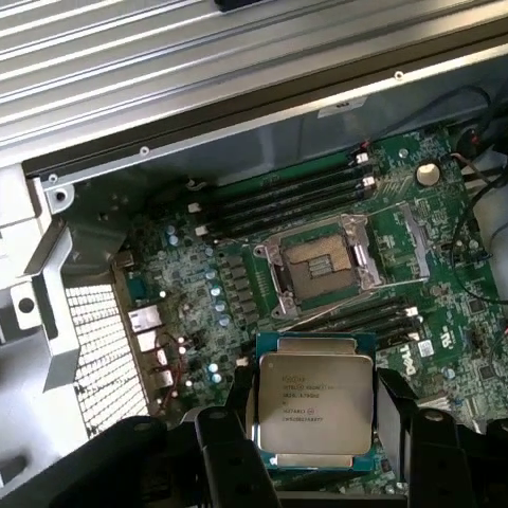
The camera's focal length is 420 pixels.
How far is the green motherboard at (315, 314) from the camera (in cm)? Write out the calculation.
Actual size ≈ 27.8 cm
Edge pixels: (185, 349), (489, 269)
Apparent size = √((489 − 185)² + (349 − 269)²) = 314 px
Distance from the camera = focal length × actual size / apparent size = 420 × 27.8 / 314 = 37.2 cm
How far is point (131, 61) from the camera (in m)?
0.396
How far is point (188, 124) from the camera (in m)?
0.219
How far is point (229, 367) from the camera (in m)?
0.366
